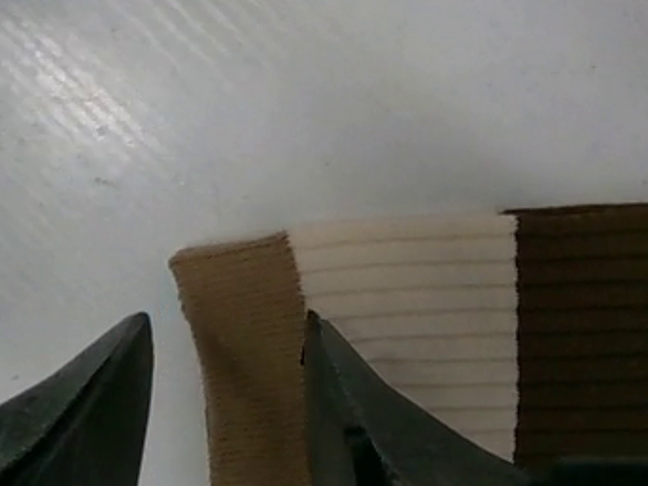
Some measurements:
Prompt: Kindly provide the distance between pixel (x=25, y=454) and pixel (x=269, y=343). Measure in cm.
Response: 10.2

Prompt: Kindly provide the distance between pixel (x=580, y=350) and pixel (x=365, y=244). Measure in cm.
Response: 5.5

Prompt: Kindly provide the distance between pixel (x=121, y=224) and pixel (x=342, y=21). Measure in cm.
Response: 6.9

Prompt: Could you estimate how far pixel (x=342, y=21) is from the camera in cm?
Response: 16.2

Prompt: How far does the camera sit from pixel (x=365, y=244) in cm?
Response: 17.4

